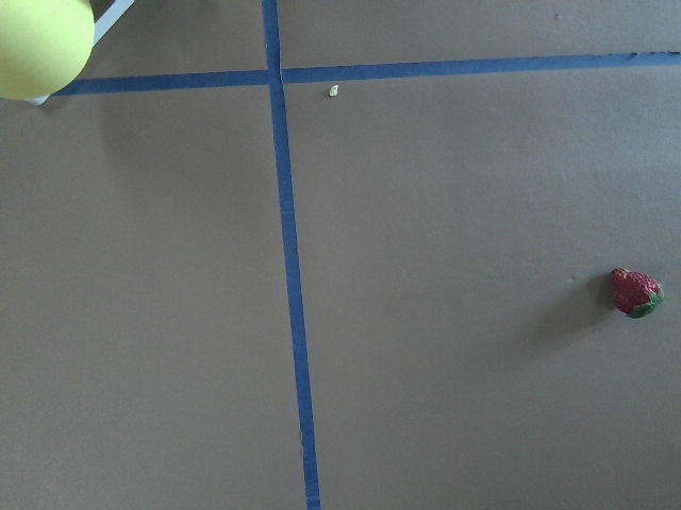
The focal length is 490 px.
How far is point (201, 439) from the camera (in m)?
0.349
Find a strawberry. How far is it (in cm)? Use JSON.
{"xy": [636, 292], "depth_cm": 34.8}
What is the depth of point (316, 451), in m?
0.358
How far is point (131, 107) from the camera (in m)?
0.329
